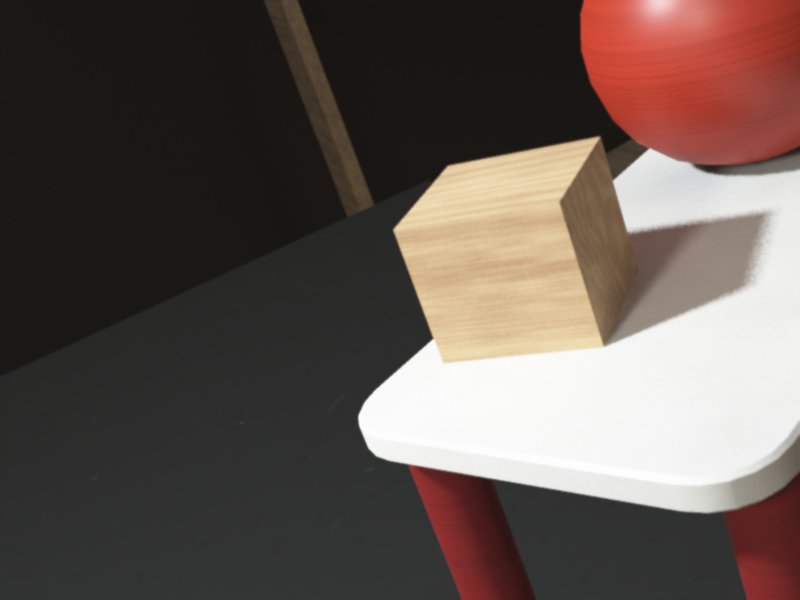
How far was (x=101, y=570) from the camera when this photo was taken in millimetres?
723

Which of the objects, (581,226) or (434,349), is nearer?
(581,226)

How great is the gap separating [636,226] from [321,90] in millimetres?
2468

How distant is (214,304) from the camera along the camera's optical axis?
1084 millimetres

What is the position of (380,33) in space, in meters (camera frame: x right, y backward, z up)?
(-0.053, -3.194, 0.728)

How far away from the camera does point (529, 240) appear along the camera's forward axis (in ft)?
0.829

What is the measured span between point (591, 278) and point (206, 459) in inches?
23.25

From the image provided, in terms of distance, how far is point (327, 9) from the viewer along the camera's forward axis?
3.103 meters

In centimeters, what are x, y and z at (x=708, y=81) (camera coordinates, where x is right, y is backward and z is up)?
(7.6, -28.8, 5.4)

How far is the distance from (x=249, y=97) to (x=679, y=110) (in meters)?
2.823

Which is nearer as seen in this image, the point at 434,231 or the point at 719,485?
the point at 719,485

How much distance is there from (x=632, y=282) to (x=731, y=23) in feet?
0.219

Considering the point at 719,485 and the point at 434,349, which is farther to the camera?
the point at 434,349

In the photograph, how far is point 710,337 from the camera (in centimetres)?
24.7

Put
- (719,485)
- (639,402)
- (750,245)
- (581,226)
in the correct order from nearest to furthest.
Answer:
(719,485) < (639,402) < (581,226) < (750,245)

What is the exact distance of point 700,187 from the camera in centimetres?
32.1

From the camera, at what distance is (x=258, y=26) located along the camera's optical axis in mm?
3016

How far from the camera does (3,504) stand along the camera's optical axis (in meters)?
0.855

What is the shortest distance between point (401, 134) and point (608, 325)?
10.032 ft

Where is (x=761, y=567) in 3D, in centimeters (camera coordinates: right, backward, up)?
(6.8, -22.1, -5.1)

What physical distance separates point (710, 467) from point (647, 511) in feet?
1.311

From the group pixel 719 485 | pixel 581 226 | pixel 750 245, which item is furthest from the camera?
pixel 750 245

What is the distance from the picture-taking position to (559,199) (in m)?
0.247
